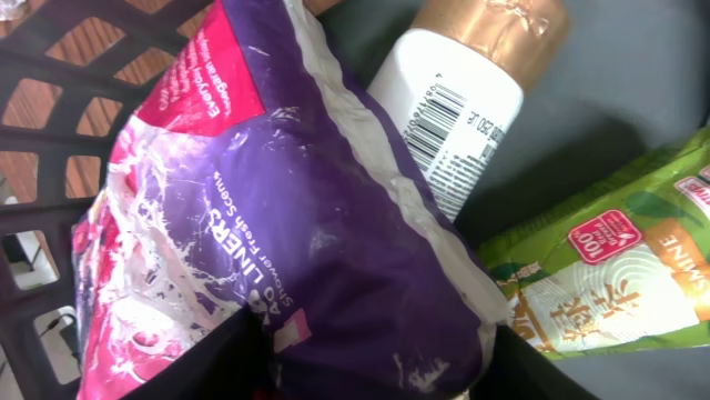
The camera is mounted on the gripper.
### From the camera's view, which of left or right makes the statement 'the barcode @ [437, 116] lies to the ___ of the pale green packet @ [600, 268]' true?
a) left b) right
a

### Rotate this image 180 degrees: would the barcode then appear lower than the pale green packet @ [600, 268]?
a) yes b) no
a

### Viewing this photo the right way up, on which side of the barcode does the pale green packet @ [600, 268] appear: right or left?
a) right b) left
a

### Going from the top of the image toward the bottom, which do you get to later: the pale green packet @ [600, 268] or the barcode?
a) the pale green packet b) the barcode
a

